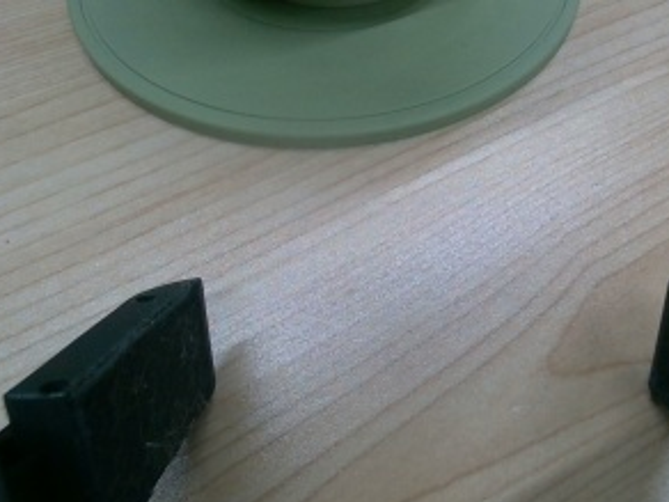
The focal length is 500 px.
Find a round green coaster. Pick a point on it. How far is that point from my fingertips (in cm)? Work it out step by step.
Where the fingertips would meet: pixel (425, 308), depth ≈ 11.4 cm
Round green coaster: pixel (262, 72), depth ≈ 13.4 cm
Ahead = object depth - fingertip depth = 13.4 - 11.4 = 2.0 cm
Right of the fingertips ≈ -4.2 cm
Down from the fingertips ≈ -6.2 cm
Distance = √(ahead² + right² + down²) = √(2.0² + (-4.2)² + (-6.2)²) = 7.8 cm
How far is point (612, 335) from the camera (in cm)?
10.3
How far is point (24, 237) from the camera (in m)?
0.114
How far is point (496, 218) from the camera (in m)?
0.117
